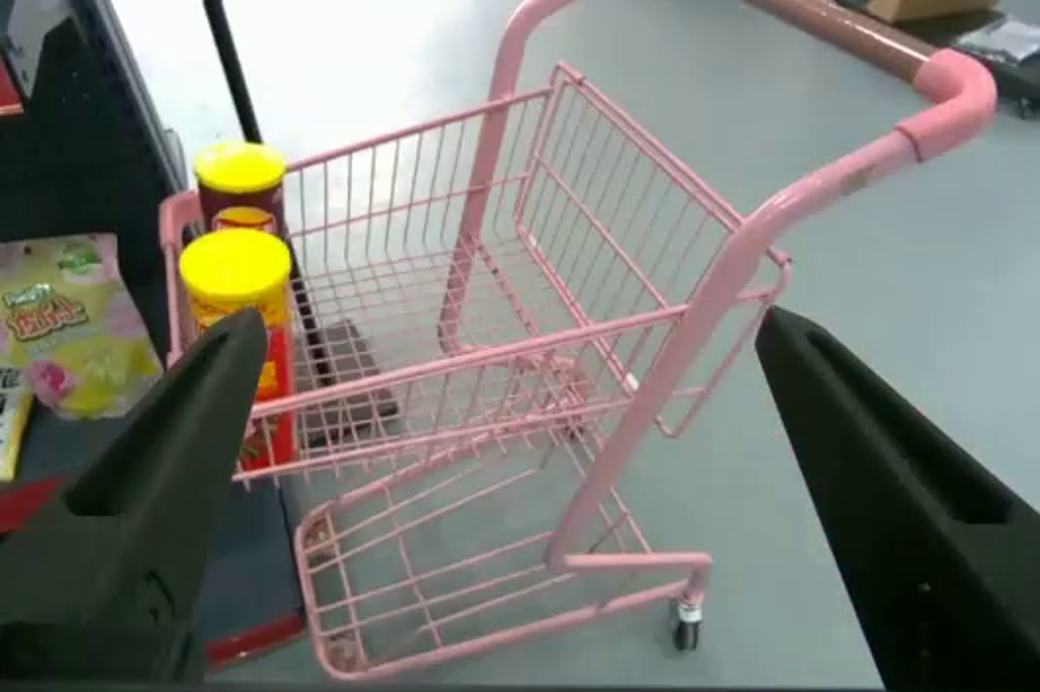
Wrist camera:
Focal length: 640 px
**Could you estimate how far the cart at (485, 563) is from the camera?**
Around 1086 mm

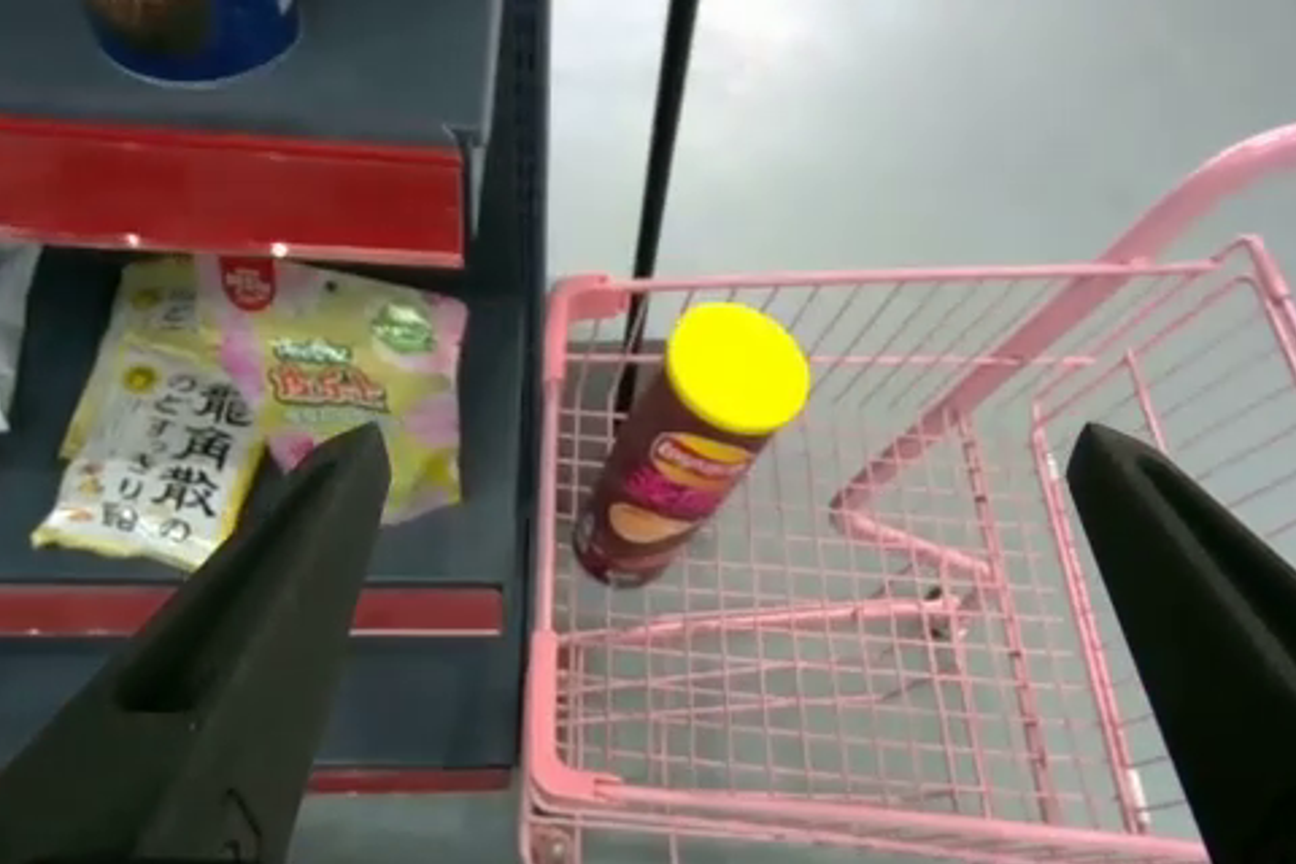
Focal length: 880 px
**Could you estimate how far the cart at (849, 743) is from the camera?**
Around 1127 mm

